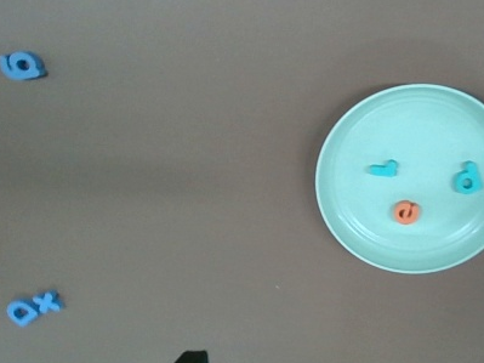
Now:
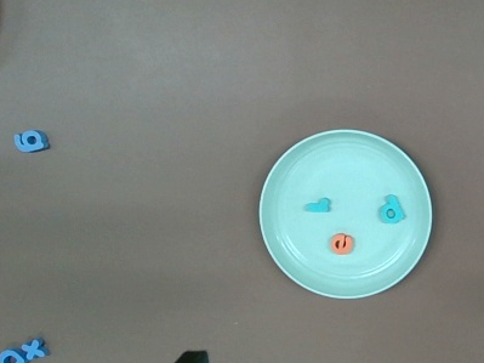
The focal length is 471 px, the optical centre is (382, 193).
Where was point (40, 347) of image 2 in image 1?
[54, 301]
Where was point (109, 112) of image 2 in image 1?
[124, 35]
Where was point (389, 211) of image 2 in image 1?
[466, 181]
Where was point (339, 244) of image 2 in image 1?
[403, 213]
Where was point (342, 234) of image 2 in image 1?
[408, 202]
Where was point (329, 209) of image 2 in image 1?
[395, 173]
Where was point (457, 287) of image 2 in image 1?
out of view
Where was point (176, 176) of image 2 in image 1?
[210, 122]
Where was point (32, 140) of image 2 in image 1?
[23, 65]
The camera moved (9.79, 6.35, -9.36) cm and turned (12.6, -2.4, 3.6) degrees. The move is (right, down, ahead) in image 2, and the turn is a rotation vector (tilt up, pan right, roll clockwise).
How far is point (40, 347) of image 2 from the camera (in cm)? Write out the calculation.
Match in image 1: (54, 301)
Lens distortion: too large to triangulate
Depth by eye: about 59.9 cm
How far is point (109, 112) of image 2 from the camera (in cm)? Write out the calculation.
Match in image 1: (124, 35)
Lens distortion: small
Corrected for the turn = (124, 35) rotated by (-12.6, 2.4, -3.6) degrees = (154, 161)
Shift in y = 161 - 112 = 49 px
Pixels from centre = 161 - 193 = -32 px
Depth = (focal length * move down - pixels from centre * move ahead) / shift = (471 * 6.35 - (-32) * (-9.36)) / 49 = (2990.85 - 299.52) / 49 = 2691.33 / 49 = 54.9 cm
